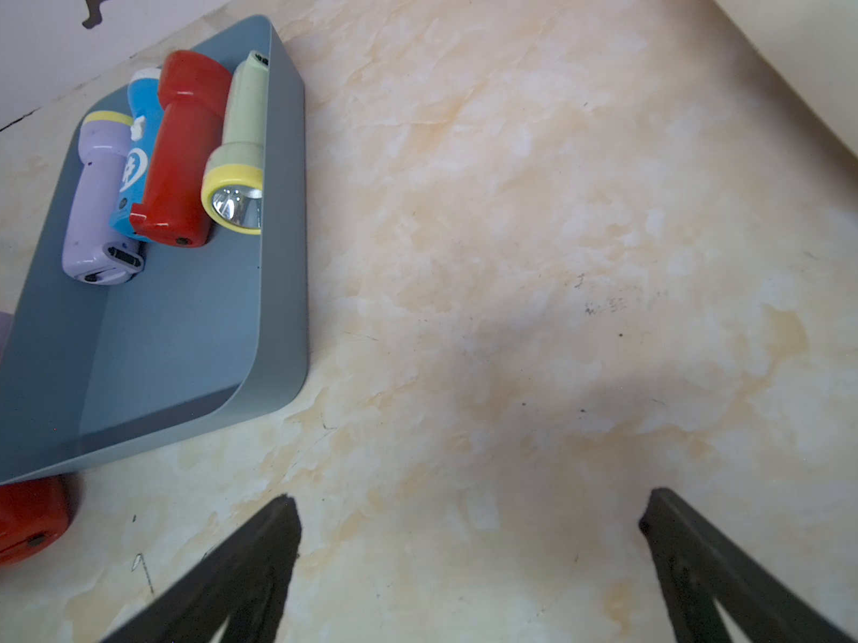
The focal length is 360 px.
Prompt: Exercise: find the lateral displacement from the fingertips to the red flashlight at column 169, row 217. I need it in cm. Roughly is fine.
Response: Left 20 centimetres

Prompt: L/R offset to the grey-blue tray at column 137, row 365 from the tips? I need it in cm. Roughly is fine.
Response: Left 22 centimetres

Prompt: How far ahead of your fingertips is the grey-blue tray at column 137, row 365, counting only the way the gripper faces? I need it in cm. Roughly is fine.
Response: ~13 centimetres

Prompt: Tell me whether the jaws would still fall short of the red flashlight at column 169, row 217 once pushed 35 centimetres along their axis. Write 1 for yes and 0 for no.
Response: 0

